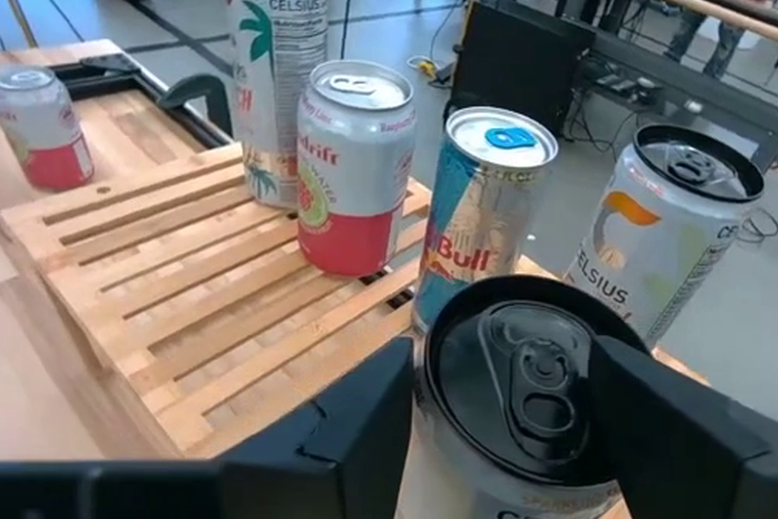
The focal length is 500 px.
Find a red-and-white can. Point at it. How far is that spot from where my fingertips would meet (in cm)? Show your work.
Where the fingertips would meet: pixel (508, 355), depth: about 10.9 cm
Red-and-white can: pixel (357, 115), depth: about 24.9 cm
Forward = object depth - fingertip depth = 24.9 - 10.9 = 14.0 cm
Right of the fingertips: about -6.2 cm
Down from the fingertips: about -9.6 cm
Straight-line distance = sqrt(forward^2 + right^2 + down^2) = sqrt(14.0^2 + (-6.2)^2 + (-9.6)^2) = 18.1 cm
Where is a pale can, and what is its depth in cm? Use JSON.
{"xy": [277, 17], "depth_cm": 26.9}
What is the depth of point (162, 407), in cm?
24.4
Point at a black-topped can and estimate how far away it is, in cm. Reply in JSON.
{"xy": [511, 478], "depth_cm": 9.0}
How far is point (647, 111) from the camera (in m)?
2.67
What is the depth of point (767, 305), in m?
2.04
